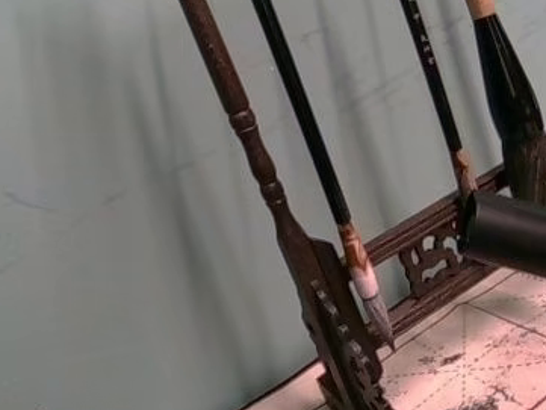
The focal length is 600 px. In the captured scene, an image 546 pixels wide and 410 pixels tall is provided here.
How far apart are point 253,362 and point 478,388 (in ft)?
0.501

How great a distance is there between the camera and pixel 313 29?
383 millimetres

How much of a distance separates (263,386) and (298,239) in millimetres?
177

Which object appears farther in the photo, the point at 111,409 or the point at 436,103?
the point at 111,409

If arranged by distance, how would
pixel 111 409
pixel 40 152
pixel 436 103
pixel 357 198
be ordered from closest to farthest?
pixel 436 103, pixel 40 152, pixel 111 409, pixel 357 198

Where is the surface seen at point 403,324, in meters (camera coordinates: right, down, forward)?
(0.066, 0.060, 0.313)

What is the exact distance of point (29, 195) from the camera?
0.338 meters

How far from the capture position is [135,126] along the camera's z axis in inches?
13.88

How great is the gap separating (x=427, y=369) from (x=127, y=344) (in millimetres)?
179

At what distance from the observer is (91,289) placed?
0.362 metres

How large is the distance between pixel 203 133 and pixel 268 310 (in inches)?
4.99

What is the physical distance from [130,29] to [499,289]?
0.860 feet

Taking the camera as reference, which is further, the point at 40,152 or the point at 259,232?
the point at 259,232

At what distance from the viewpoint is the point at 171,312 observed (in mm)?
384

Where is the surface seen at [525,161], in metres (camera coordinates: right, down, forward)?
(0.129, -0.023, 0.310)

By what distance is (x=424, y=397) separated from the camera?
12.39 inches

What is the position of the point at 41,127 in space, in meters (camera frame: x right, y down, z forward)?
(-0.133, -0.044, 0.333)

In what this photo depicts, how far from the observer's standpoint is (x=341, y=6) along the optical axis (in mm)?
386

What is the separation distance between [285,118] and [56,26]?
0.496ft

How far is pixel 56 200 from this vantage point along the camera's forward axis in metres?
0.344

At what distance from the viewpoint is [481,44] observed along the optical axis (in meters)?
0.308

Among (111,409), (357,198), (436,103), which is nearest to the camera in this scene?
(436,103)

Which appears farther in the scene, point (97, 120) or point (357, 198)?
point (357, 198)
